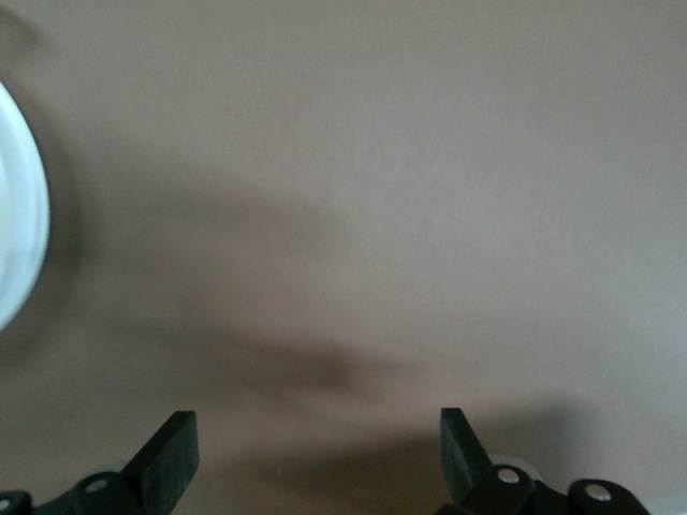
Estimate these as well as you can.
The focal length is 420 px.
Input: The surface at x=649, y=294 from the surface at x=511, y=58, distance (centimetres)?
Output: 14
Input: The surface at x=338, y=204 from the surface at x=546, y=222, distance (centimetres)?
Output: 10
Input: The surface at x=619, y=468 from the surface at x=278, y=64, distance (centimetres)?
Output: 27
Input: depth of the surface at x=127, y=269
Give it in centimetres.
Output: 18
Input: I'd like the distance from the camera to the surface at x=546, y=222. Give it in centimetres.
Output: 20
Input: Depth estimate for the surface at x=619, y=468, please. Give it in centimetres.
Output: 23
